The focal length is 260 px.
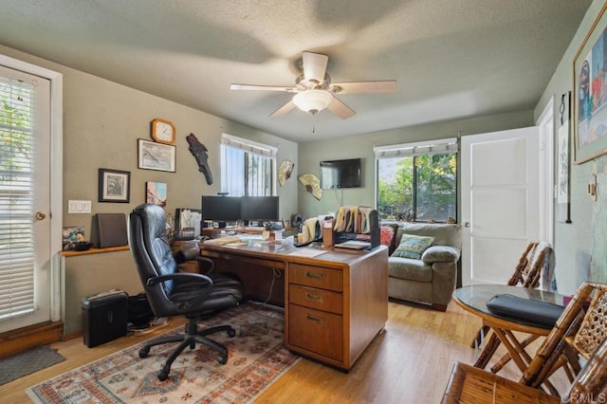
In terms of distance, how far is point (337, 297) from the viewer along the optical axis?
1.71m

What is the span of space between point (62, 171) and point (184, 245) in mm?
1208

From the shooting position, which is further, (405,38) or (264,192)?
(264,192)

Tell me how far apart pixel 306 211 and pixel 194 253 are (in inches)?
123

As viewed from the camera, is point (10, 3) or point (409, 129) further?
point (409, 129)

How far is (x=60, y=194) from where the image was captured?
2.29 meters

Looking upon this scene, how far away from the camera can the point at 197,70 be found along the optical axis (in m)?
2.38

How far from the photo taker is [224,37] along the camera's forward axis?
1896 millimetres

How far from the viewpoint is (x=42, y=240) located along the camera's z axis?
221 centimetres

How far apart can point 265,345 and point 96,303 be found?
1.41 metres

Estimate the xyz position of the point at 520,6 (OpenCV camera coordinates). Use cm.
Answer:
(132, -119, 160)

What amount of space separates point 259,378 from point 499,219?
3.14 m

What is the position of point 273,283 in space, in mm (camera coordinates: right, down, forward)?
(-330, 897, 2896)

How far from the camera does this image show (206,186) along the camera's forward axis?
3.55m

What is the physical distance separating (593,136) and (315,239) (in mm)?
1936

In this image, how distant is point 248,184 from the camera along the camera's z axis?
428 cm

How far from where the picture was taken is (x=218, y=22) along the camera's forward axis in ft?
5.72

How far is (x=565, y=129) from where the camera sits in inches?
81.0

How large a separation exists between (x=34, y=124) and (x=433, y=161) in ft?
15.3

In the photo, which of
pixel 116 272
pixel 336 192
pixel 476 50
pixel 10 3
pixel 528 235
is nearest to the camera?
pixel 10 3

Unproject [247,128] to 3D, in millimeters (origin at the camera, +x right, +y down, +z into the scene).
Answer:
(-894, -1164, 4148)

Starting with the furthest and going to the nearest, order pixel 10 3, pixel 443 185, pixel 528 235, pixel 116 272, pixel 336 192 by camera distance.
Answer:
1. pixel 336 192
2. pixel 443 185
3. pixel 528 235
4. pixel 116 272
5. pixel 10 3

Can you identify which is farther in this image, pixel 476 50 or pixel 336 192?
pixel 336 192
